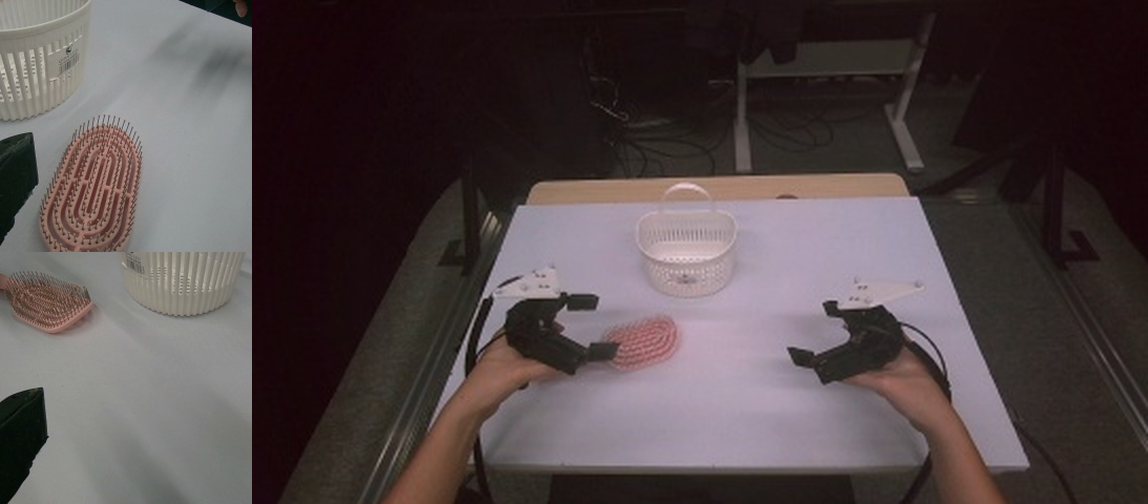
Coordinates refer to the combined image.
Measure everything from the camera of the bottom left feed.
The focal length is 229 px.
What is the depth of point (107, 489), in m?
0.160
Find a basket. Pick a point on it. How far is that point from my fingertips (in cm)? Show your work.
Where the fingertips would meet: pixel (151, 395), depth ≈ 11.2 cm
Basket: pixel (184, 280), depth ≈ 23.6 cm
Forward = object depth − fingertip depth = 23.6 − 11.2 = 12.4 cm
Right of the fingertips ≈ 4.4 cm
Down from the fingertips ≈ -11.0 cm
Distance = √(forward² + right² + down²) = √(12.4² + 4.4² + (-11.0)²) = 17.1 cm
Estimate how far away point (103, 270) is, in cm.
35.2
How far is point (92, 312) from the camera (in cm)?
28.9
